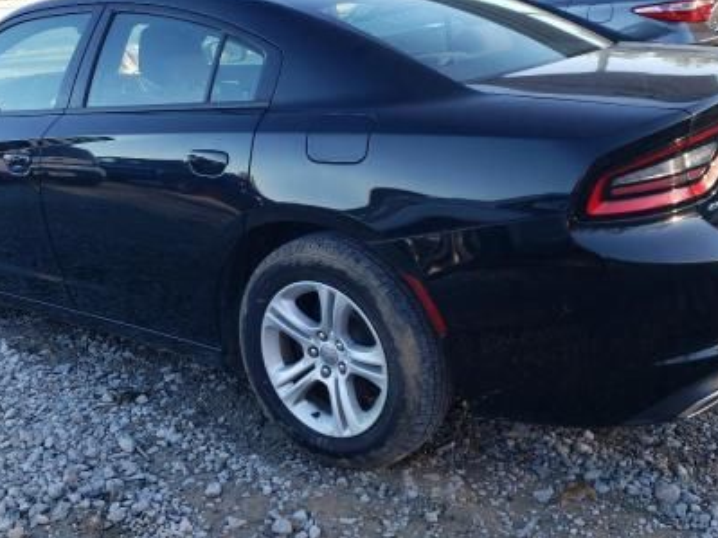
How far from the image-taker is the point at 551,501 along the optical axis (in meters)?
2.92

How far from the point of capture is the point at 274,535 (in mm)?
2845

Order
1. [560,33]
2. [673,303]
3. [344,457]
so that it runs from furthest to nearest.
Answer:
1. [560,33]
2. [344,457]
3. [673,303]

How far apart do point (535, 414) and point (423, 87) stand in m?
1.00

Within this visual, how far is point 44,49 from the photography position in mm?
3914

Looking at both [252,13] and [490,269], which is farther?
[252,13]

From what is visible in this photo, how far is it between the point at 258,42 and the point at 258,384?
1135mm

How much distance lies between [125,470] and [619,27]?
5695mm

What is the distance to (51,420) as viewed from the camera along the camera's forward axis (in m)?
3.58

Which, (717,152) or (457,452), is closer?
(717,152)

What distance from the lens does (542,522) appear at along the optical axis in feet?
9.27

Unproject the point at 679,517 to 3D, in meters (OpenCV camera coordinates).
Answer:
(0.89, 0.69, 2.79)

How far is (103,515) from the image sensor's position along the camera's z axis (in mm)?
2992

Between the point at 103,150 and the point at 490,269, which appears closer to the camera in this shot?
the point at 490,269

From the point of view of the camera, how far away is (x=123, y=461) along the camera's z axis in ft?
10.7

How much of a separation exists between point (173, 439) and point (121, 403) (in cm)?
38

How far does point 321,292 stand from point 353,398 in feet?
1.16

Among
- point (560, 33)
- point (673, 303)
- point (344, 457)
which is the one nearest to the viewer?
point (673, 303)

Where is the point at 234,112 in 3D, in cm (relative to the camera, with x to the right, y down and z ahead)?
(-41, -52, 316)

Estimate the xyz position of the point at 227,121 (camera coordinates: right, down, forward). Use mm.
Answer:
(-432, -485, 3161)

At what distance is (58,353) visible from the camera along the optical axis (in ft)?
13.6

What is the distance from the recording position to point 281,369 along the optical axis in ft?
10.4

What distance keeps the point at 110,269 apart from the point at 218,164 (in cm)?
73
